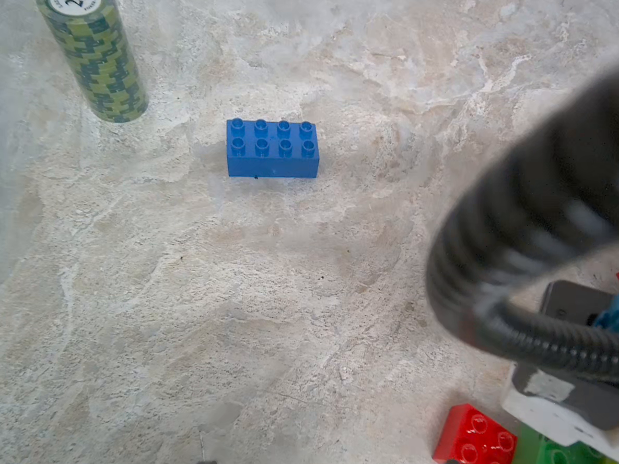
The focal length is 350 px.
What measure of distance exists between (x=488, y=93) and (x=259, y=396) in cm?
31.9

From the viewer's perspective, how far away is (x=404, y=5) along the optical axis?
381 mm

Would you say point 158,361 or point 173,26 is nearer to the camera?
point 158,361

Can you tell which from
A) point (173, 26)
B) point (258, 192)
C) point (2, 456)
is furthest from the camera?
point (173, 26)

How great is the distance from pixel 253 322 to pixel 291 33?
0.829ft

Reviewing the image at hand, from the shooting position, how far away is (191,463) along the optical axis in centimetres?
16.7

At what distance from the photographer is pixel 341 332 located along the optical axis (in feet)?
0.681

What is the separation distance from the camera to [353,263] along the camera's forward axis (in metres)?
0.231

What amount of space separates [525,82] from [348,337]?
305 millimetres

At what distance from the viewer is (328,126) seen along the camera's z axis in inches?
11.36

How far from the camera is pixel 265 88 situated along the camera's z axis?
29.9 centimetres

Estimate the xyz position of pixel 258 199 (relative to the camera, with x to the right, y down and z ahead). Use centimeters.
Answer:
(-3.4, -2.0, 24.8)

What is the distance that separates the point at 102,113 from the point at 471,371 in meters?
0.292

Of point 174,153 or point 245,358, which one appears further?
point 174,153

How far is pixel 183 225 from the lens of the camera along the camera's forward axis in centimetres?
23.1

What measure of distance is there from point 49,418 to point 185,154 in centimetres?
16.7

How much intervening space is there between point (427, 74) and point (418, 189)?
126 mm

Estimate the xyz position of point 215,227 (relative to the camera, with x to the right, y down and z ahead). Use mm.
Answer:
(-60, -1, 233)

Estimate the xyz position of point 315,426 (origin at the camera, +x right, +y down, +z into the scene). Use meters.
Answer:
(0.003, 0.099, 0.180)

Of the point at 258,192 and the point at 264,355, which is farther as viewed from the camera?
the point at 258,192

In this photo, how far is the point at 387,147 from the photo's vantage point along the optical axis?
285 millimetres

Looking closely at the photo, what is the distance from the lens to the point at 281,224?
240 mm

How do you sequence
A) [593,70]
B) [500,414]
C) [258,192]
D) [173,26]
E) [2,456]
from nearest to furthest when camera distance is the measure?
[2,456], [500,414], [258,192], [173,26], [593,70]
